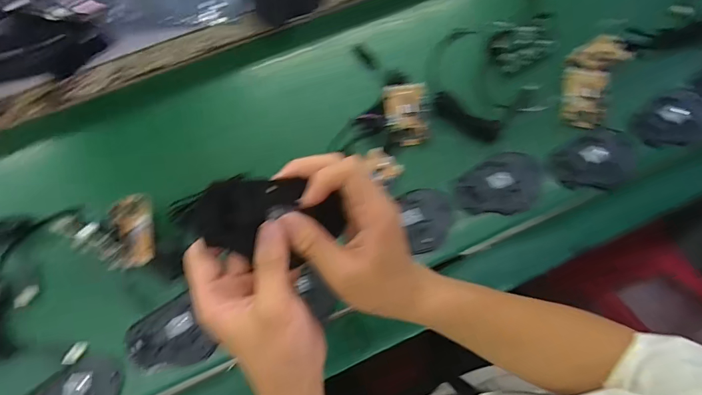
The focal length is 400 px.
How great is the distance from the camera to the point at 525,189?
527 mm

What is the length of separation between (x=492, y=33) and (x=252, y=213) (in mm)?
476

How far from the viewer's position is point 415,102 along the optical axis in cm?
52.6

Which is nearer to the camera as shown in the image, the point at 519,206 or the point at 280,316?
the point at 280,316

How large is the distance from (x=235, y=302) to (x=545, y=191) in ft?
1.36

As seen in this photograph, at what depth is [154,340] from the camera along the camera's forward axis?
17.13 inches

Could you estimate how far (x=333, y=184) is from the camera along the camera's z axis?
270mm

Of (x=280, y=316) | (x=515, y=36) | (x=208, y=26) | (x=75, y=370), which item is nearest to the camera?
(x=280, y=316)

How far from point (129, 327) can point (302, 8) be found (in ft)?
1.63

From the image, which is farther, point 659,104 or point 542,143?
point 659,104

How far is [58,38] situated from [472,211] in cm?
62.8

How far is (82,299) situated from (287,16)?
46.7cm

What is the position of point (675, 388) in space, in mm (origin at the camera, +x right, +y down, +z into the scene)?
(232, 137, 285)

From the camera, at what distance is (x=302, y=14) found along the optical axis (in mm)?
608

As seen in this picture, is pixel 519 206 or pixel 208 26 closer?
pixel 519 206

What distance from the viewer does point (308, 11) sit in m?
0.61

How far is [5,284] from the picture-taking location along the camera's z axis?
0.47 metres

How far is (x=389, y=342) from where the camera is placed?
0.43 m

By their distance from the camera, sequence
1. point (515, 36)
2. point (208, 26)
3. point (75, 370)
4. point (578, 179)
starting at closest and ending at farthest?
point (75, 370) < point (578, 179) < point (515, 36) < point (208, 26)

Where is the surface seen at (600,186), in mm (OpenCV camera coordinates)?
(296, -13, 473)

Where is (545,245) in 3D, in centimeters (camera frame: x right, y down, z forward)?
(28.1, 6.9, 57.4)

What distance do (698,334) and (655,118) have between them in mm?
877

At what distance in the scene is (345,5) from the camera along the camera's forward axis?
62.1cm
